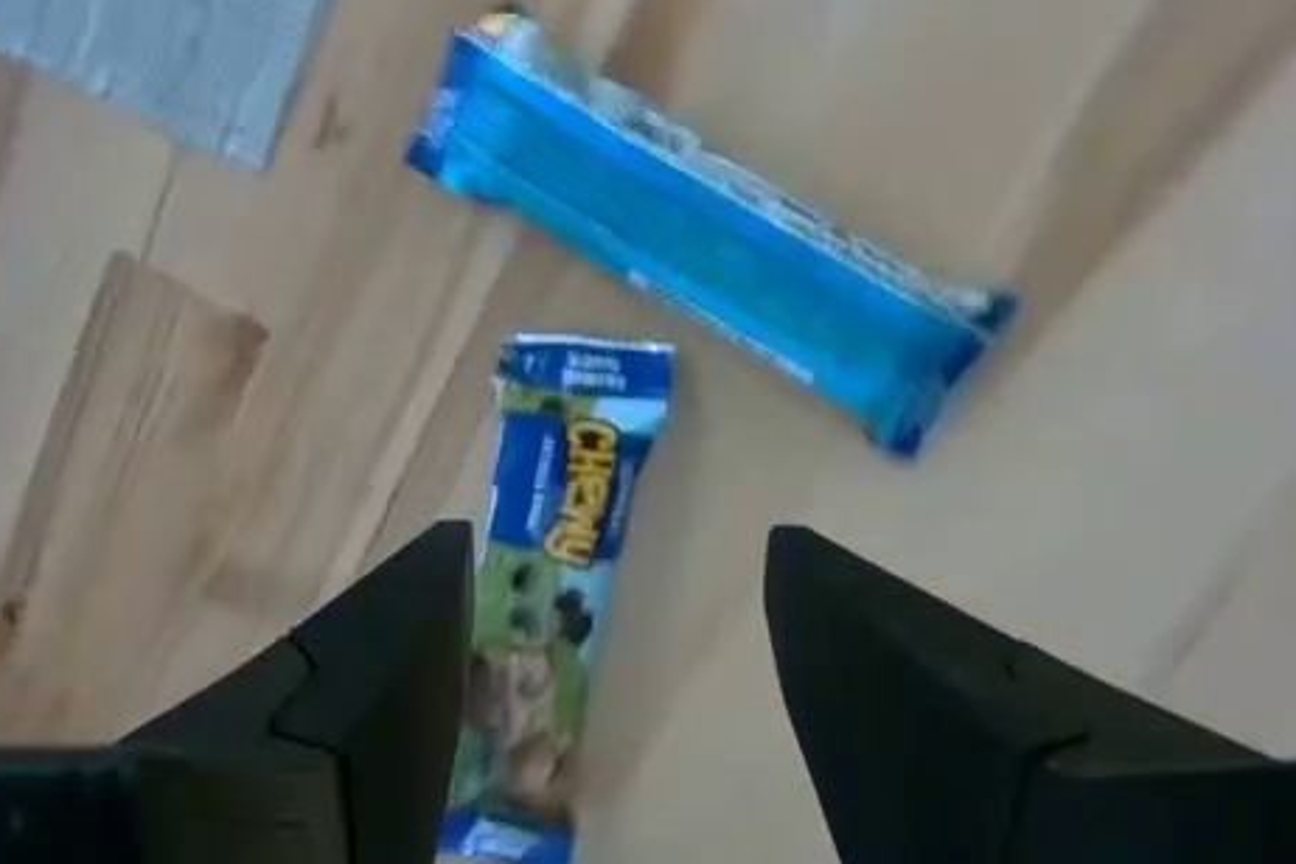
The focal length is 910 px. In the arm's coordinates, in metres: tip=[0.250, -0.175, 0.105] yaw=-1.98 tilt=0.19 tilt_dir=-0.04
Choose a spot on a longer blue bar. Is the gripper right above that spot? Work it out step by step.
Longer blue bar: at (713, 223)
Spot straight below the gripper: (627, 429)
Error right in the picture ≈ 0.017 m
Error up in the picture ≈ 0.046 m
Picture right, in the arm's axes = (cos(yaw), sin(yaw)) = (cos(-1.98), sin(-1.98)) = (-0.398, -0.917)
Picture up, in the arm's axes = (-sin(yaw), cos(yaw)) = (0.917, -0.398)
Move = error right * picture right + error up * picture up = 0.017 * (-0.398, -0.917) + 0.046 * (0.917, -0.398) = (0.035, -0.034) m
Target = tip + move = (0.250, -0.175) + (0.035, -0.034) = (0.285, -0.209) m
Length of the move = sqrt(0.035^2 + (-0.034)^2) = 0.049 m
Lined up (within 0.02 m)? 0.049 >= 0.02, so no
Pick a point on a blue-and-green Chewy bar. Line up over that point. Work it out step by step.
Blue-and-green Chewy bar: at (551, 576)
Spot straight below the gripper: (627, 429)
Error right in the picture ≈ -0.017 m
Error up in the picture ≈ -0.034 m
Picture right, in the arm's axes = (cos(yaw), sin(yaw)) = (cos(-1.98), sin(-1.98)) = (-0.398, -0.917)
Picture up, in the arm's axes = (-sin(yaw), cos(yaw)) = (0.917, -0.398)
Move = error right * picture right + error up * picture up = -0.017 * (-0.398, -0.917) + (-0.034) * (0.917, -0.398) = (-0.024, 0.029) m
Target = tip + move = (0.250, -0.175) + (-0.024, 0.029) = (0.226, -0.146) m
Length of the move = sqrt((-0.024)^2 + 0.029^2) = 0.038 m
Lined up to begin with (within 0.02 m)? 0.038 >= 0.02, so no
